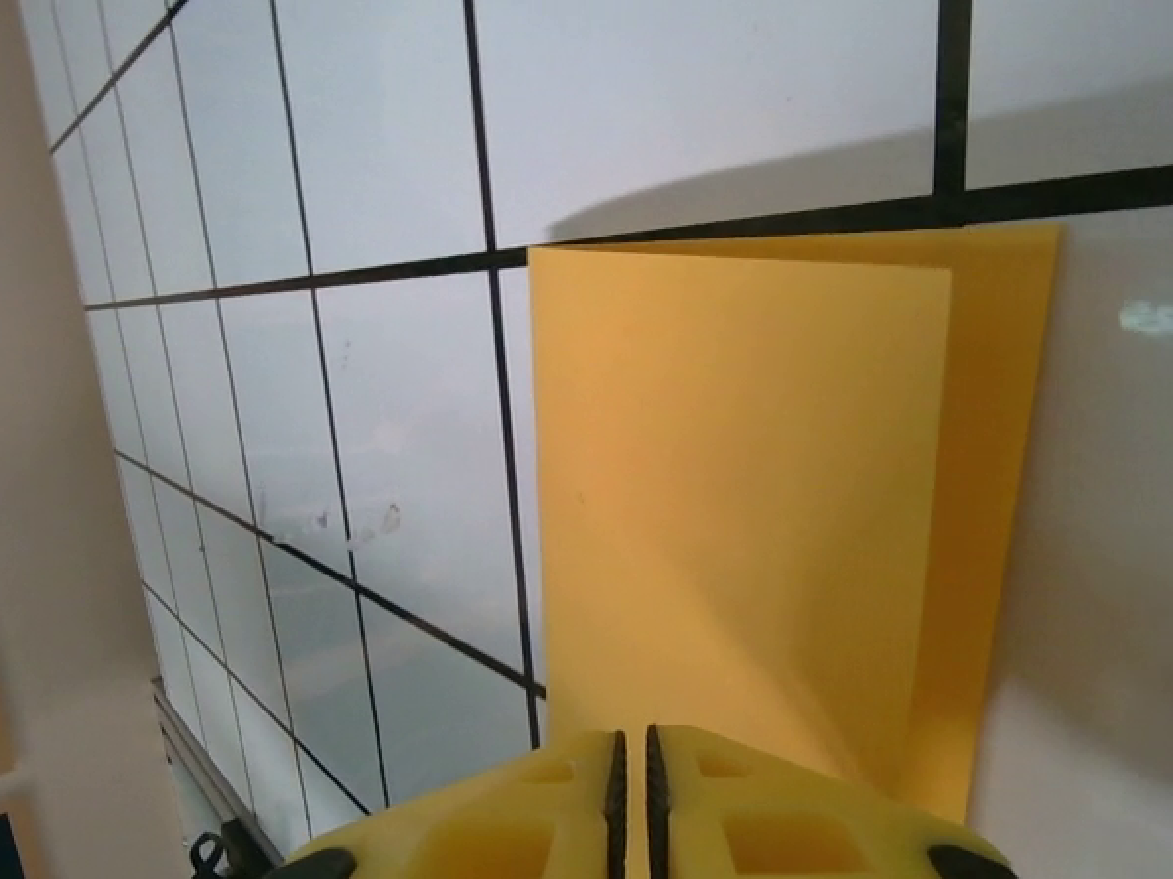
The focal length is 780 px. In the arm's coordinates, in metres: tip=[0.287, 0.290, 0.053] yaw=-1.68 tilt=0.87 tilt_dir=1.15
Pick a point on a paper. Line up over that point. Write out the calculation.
Paper: at (740, 513)
Where the gripper would land: (771, 696)
Error right in the picture ≈ -0.006 m
Error up in the picture ≈ 0.026 m
Picture right, in the arm's axes = (cos(yaw), sin(yaw)) = (cos(-1.68), sin(-1.68)) = (-0.109, -0.994)
Picture up, in the arm's axes = (-sin(yaw), cos(yaw)) = (0.994, -0.109)
Move = error right * picture right + error up * picture up = -0.006 * (-0.109, -0.994) + 0.026 * (0.994, -0.109) = (0.026, 0.003) m
New position = tip + move = (0.287, 0.290) + (0.026, 0.003) = (0.313, 0.293) m
Distance to move = sqrt(0.026^2 + 0.003^2) = 0.026 m
Lined up before moving (within 0.02 m)? 0.026 >= 0.02, so no
